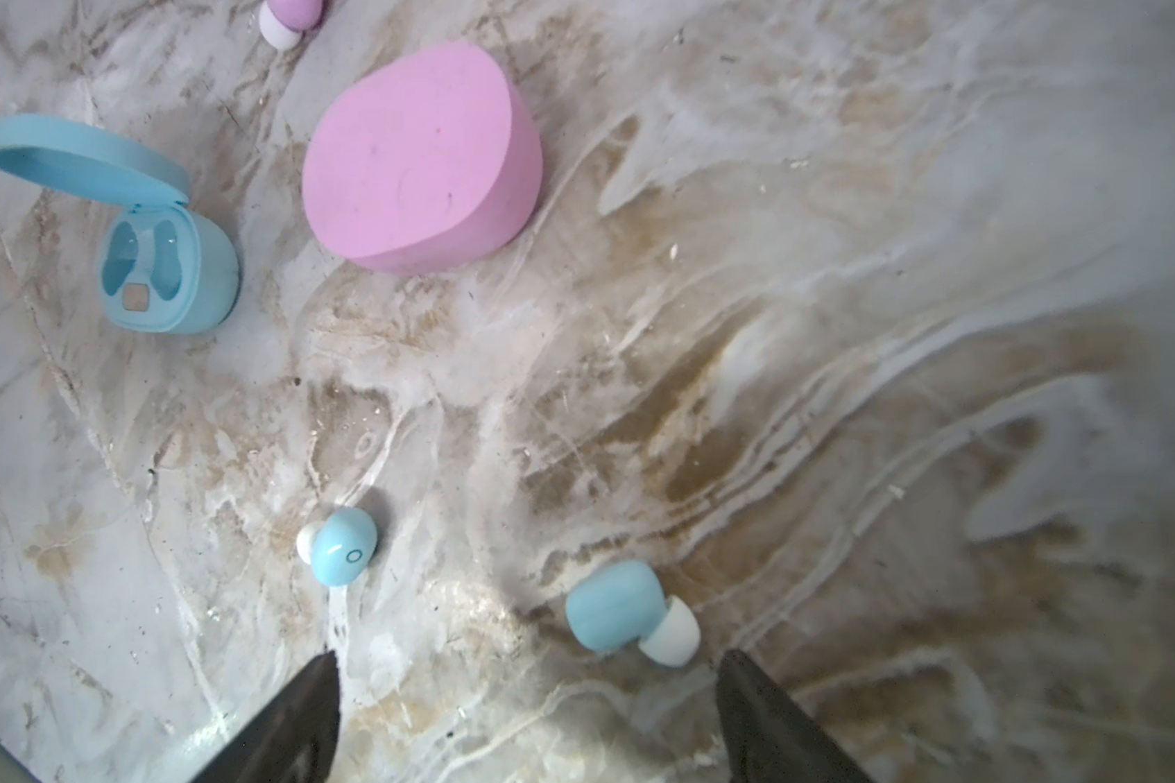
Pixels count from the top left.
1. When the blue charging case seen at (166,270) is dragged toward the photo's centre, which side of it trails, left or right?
Left.
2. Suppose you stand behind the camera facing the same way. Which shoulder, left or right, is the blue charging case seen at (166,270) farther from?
Right.
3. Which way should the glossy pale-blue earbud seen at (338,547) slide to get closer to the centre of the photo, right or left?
Right.
